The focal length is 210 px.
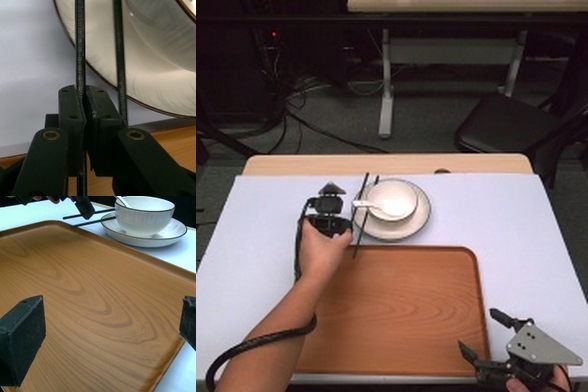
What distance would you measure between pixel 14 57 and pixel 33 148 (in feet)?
0.301

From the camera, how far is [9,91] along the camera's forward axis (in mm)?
129

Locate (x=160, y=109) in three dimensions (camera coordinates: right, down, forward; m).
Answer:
(0.036, 0.007, 0.130)

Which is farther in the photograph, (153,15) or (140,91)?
(140,91)

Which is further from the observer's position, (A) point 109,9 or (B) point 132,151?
(A) point 109,9

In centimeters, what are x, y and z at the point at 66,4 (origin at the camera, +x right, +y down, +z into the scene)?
(-2.0, -5.7, 12.9)

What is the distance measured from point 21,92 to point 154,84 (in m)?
0.093

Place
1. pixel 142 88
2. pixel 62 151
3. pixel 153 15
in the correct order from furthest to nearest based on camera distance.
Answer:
1. pixel 142 88
2. pixel 153 15
3. pixel 62 151

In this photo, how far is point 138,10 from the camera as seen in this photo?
0.381 feet

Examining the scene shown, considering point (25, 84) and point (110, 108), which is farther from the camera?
point (25, 84)

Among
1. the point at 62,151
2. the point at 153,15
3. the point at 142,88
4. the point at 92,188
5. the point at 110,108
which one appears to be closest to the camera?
the point at 62,151

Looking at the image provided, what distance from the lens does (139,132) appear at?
75mm

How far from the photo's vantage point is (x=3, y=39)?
0.439ft

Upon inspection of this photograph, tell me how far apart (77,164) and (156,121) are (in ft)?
0.322

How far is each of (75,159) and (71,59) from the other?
0.087m

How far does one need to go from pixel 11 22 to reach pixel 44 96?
0.185 ft

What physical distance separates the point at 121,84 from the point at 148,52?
0.062 meters

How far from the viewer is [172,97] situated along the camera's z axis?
0.505ft

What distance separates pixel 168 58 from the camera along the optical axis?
129 millimetres

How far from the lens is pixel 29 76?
0.135 meters

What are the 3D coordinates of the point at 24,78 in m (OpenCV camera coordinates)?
(-0.048, -0.013, 0.134)

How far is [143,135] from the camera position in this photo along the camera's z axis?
74 mm

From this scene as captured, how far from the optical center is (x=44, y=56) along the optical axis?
14.1 cm
